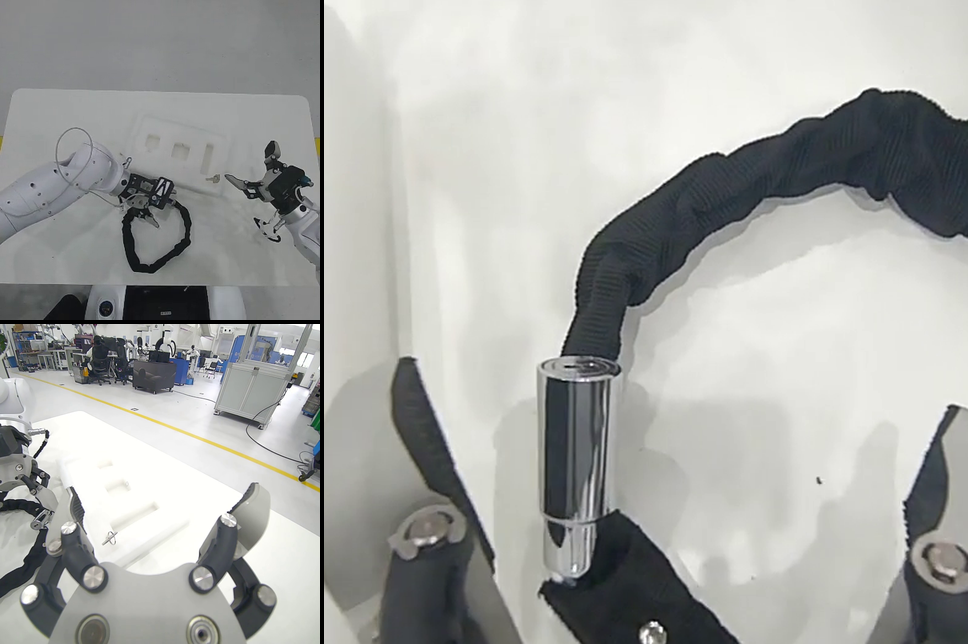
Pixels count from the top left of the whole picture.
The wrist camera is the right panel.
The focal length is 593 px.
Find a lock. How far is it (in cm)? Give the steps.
Location: (578, 467)
Endpoints: (539, 469), (608, 469)
Size in pixels = 608 - 539 = 69 px
Real size: about 1.5 cm
Distance from the camera = focal length * real size / size in pixels = 593 * 1.5 / 69 = 12.9 cm
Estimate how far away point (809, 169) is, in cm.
17.1
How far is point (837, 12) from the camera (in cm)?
20.2
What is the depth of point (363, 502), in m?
0.09
